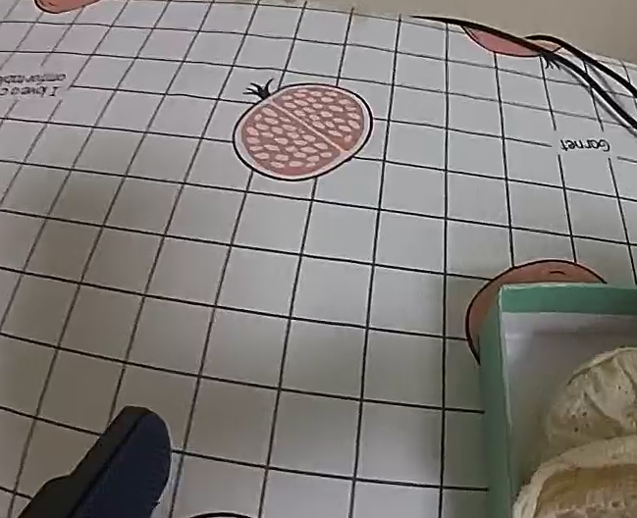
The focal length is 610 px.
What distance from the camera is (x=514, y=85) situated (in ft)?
1.023

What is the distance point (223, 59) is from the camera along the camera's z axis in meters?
0.314

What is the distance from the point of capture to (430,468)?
7.54 inches

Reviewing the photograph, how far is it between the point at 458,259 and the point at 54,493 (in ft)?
0.627

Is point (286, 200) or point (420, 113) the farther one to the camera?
point (420, 113)

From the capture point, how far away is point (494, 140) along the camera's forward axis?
0.284 metres

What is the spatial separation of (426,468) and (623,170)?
7.37 inches

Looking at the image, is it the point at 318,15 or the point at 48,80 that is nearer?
the point at 48,80

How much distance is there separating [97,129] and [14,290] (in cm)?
9.5

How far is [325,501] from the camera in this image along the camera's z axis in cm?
18.5

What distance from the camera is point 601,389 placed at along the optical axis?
0.552 ft

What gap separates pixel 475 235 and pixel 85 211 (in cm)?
16.9

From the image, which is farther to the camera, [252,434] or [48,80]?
[48,80]

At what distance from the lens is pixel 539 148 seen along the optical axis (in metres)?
0.283

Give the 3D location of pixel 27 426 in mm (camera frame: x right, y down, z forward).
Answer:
(-107, 60, 195)

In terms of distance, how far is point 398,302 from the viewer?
0.230 m

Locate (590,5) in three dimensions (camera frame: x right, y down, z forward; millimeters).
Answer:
(192, -185, 377)

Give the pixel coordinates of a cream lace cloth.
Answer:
(621, 510)
